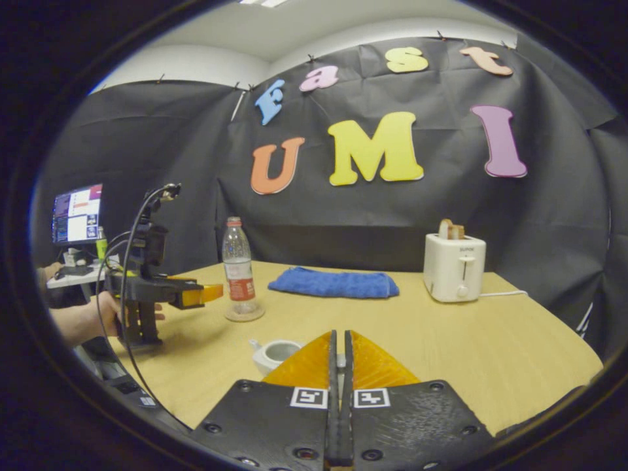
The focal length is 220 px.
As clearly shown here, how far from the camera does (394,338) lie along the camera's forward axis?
292mm

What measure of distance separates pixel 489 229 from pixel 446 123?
421 millimetres

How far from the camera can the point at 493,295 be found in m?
0.360

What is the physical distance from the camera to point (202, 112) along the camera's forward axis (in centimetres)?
99.9

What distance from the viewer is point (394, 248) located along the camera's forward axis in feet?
2.139

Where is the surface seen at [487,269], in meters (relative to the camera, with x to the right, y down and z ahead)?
(0.567, 0.126, 0.501)

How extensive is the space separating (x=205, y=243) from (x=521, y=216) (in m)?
1.393

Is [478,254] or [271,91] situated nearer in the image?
[478,254]

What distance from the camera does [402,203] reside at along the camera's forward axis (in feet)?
2.035

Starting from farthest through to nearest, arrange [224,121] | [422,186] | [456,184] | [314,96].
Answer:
[224,121]
[314,96]
[422,186]
[456,184]

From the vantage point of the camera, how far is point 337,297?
0.499 meters

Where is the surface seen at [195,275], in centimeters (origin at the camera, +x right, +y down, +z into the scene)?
(-47.0, 16.8, 70.6)

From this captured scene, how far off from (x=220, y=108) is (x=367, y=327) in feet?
5.197

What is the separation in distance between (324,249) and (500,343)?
0.666 m

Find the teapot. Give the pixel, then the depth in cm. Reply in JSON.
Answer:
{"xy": [275, 354], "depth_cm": 20.5}

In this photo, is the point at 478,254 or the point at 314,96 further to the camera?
the point at 314,96

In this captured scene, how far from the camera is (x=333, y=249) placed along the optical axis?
2.520 feet

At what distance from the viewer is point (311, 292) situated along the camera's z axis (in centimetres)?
52.4
